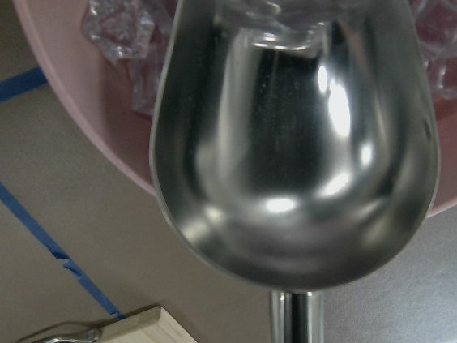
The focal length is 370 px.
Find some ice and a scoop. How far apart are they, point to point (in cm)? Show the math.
Ice: pixel (119, 26), depth ≈ 14.3 cm
Scoop: pixel (294, 138), depth ≈ 12.4 cm
Offset in the image plane ≈ 8.0 cm
Depth offset = 14.3 - 12.4 = 1.9 cm
Straight-line distance = √(offset in the image plane² + depth offset²) = √(8.0² + 1.9²) = 8.2 cm
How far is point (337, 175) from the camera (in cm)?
12.3
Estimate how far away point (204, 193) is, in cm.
12.0
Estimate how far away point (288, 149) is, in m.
0.123
